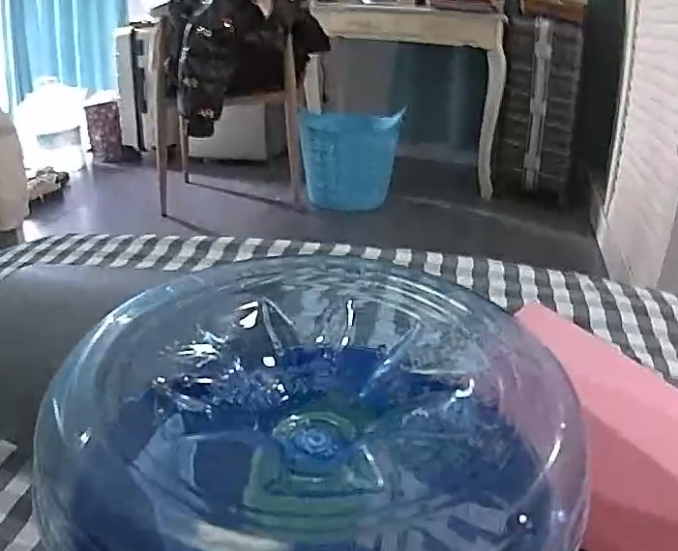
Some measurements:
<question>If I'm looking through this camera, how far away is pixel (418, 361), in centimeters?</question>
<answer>~7.9 centimetres</answer>
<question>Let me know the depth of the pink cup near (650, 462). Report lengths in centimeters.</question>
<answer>~14.0 centimetres</answer>
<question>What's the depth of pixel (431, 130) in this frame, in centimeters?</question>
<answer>~256.2 centimetres</answer>
